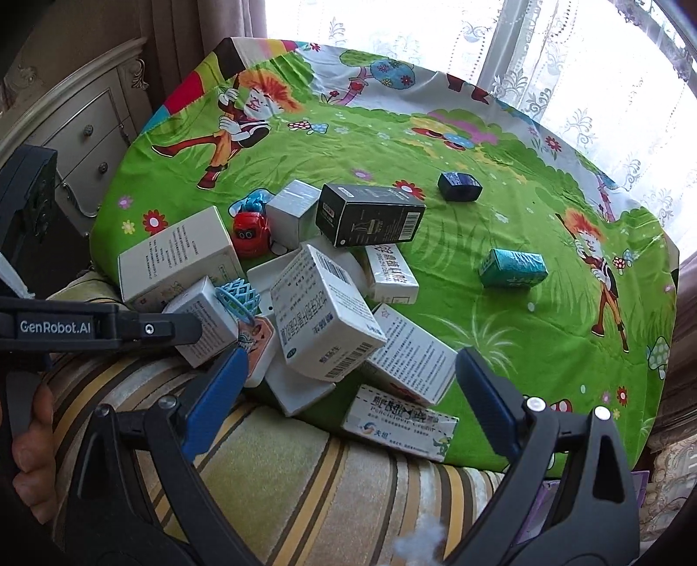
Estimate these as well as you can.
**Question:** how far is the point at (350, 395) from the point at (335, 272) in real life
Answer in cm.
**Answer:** 9 cm

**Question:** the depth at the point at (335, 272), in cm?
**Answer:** 16 cm

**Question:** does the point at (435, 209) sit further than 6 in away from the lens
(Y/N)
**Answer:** Y

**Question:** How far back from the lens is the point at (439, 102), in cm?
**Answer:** 45 cm

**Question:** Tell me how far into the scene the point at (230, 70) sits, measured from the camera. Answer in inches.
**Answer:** 12 in

